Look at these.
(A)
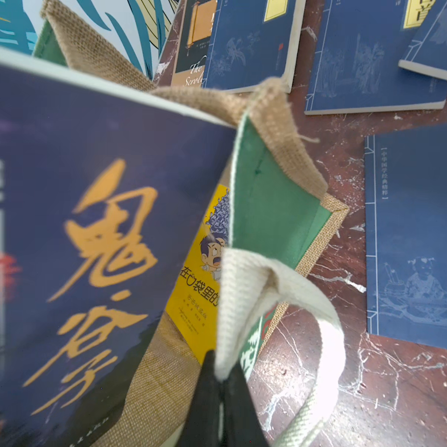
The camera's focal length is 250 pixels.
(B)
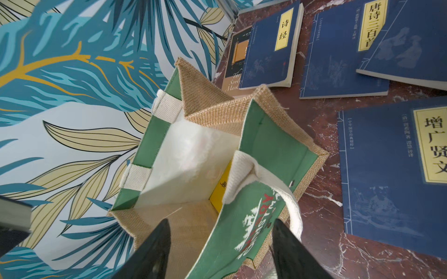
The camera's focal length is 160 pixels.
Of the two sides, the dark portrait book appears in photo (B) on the right.
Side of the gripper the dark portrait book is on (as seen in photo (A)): left
